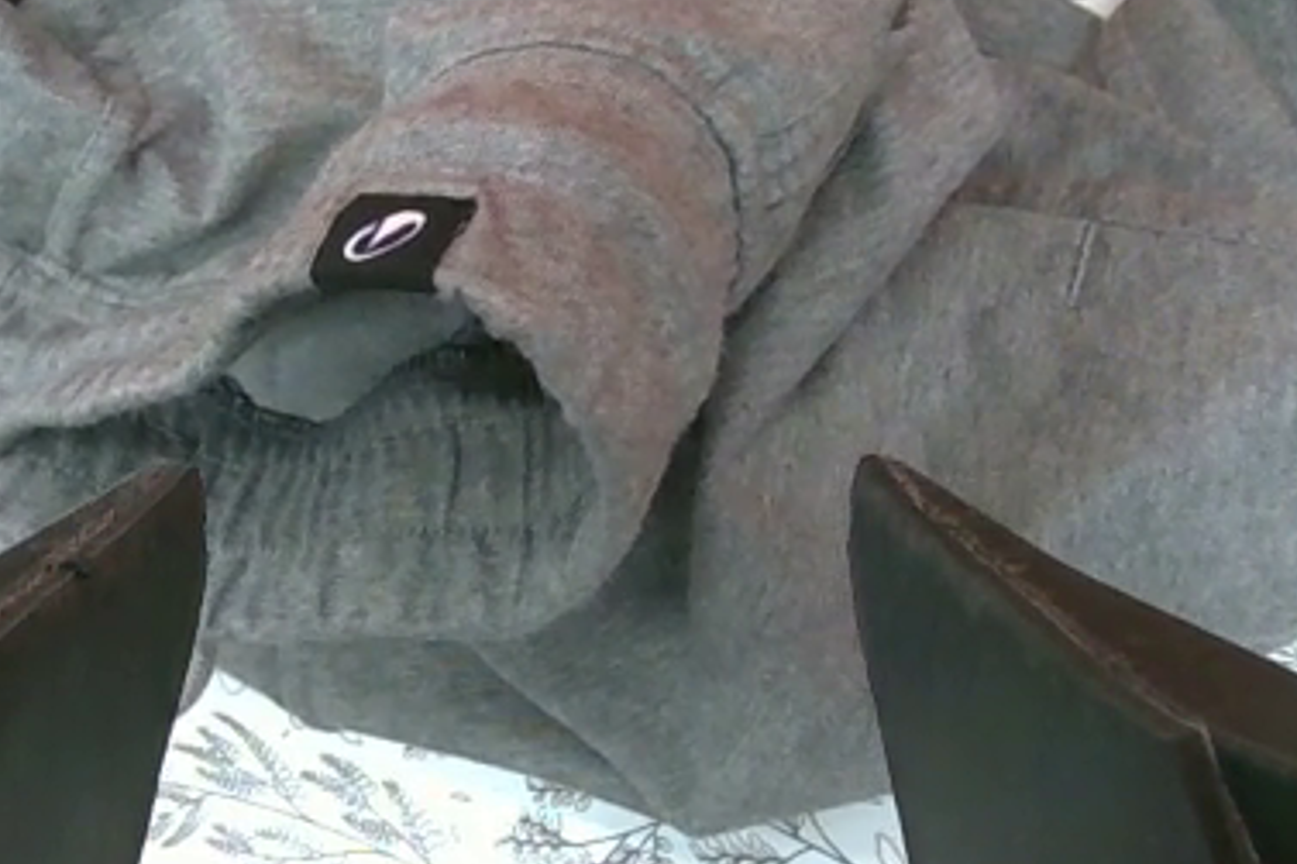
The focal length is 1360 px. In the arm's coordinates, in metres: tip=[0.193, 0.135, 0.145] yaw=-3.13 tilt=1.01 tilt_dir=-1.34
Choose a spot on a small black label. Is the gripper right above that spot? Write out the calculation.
Small black label: at (387, 242)
Spot straight below the gripper: (592, 486)
Offset right in the picture ~ -0.016 m
Offset up in the picture ~ 0.028 m
Picture right, in the arm's axes = (cos(yaw), sin(yaw)) = (cos(-3.13), sin(-3.13)) = (-1.000, -0.012)
Picture up, in the arm's axes = (-sin(yaw), cos(yaw)) = (0.012, -1.000)
Move = offset right * picture right + offset up * picture up = -0.016 * (-1.000, -0.012) + 0.028 * (0.012, -1.000) = (0.016, -0.028) m
New position = tip + move = (0.193, 0.135) + (0.016, -0.028) = (0.209, 0.107) m
Distance to move = sqrt(0.016**2 + (-0.028)**2) = 0.032 m
Lined up (within 0.02 m)? 0.032 >= 0.02, so no
